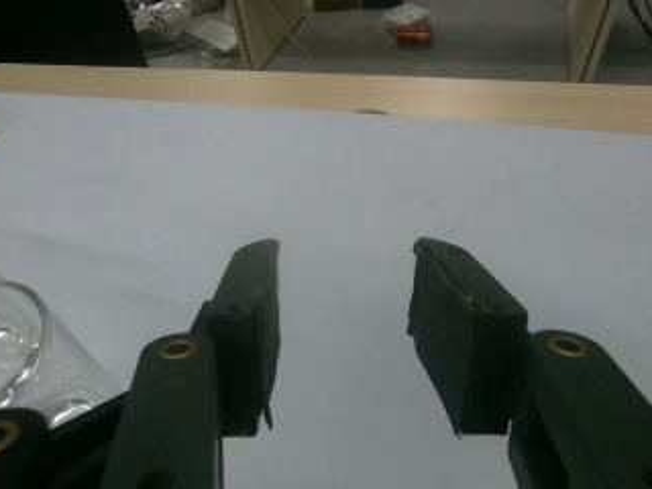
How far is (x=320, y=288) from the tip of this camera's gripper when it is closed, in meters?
0.136

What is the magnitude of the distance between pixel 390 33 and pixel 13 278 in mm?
1947

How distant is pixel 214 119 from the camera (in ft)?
1.226

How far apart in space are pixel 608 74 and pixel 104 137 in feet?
5.423

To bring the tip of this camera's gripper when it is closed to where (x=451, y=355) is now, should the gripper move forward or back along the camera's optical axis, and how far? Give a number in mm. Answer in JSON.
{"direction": "back", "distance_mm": 32}

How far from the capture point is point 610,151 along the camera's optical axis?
0.292m

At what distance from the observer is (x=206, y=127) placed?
14.49 inches

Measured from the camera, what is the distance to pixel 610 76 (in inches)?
58.38

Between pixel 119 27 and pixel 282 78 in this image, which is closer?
pixel 282 78

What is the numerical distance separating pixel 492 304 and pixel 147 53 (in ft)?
7.796

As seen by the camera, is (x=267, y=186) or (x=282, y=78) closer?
(x=267, y=186)

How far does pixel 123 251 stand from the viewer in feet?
0.929

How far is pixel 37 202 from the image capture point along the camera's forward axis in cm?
32.9

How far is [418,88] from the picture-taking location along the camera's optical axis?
0.408 metres

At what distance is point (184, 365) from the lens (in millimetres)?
64

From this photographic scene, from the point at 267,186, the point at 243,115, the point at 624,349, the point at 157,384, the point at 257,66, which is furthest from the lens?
the point at 257,66

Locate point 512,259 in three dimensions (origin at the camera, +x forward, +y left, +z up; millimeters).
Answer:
(245, -101, -8)

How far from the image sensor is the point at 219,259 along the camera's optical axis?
269 mm

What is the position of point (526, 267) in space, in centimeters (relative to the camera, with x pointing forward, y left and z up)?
(24.1, -10.7, -1.3)

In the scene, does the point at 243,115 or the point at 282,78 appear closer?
the point at 243,115

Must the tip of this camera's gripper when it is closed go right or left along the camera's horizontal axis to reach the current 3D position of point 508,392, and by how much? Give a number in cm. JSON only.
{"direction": "right", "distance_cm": 2.7}

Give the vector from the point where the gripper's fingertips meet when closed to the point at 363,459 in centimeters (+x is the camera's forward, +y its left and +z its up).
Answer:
(7.4, -1.2, -8.4)

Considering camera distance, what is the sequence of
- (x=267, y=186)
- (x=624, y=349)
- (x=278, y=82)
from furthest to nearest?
(x=278, y=82)
(x=267, y=186)
(x=624, y=349)

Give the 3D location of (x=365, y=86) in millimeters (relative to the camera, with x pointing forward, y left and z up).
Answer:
(421, -37, 150)

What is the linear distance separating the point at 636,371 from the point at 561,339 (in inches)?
6.60

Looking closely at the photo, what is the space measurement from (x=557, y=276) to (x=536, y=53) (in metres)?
1.732

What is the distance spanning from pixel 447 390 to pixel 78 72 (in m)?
0.599
